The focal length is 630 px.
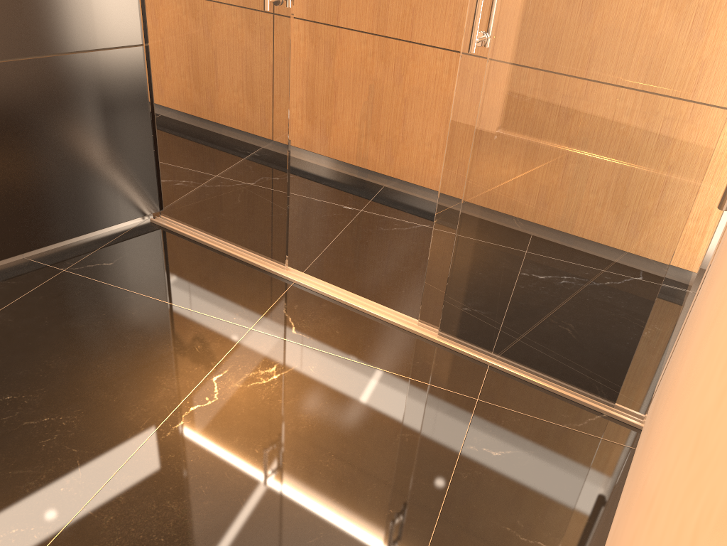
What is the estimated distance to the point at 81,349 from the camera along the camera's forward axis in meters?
2.51

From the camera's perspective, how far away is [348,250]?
3368 millimetres

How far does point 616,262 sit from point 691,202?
0.32m

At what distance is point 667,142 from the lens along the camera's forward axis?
1.94 metres

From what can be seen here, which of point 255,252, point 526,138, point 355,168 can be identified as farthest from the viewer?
point 355,168

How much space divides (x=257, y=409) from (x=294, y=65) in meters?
2.53

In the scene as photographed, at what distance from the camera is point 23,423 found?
2.16 meters

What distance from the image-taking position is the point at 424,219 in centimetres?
377

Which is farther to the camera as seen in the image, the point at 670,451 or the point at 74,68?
the point at 74,68

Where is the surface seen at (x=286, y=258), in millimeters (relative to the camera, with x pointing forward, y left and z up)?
(3081, 377, 71)

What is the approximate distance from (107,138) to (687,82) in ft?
8.22

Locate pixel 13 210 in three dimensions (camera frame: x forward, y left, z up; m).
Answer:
(2.86, 1.59, 0.28)

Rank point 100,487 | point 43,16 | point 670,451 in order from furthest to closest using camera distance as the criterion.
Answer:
point 43,16 > point 100,487 > point 670,451

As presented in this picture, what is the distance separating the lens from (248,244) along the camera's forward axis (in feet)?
10.4

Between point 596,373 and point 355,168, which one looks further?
point 355,168

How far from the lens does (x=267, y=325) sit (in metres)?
2.75

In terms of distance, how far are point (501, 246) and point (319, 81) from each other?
2122 mm

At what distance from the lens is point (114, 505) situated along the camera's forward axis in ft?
6.27

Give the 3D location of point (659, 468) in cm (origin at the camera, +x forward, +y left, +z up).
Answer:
(124, -59, -38)

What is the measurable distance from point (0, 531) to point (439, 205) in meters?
1.82

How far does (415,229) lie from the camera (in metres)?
3.65

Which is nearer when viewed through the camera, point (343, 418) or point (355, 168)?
point (343, 418)

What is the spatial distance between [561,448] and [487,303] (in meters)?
0.61
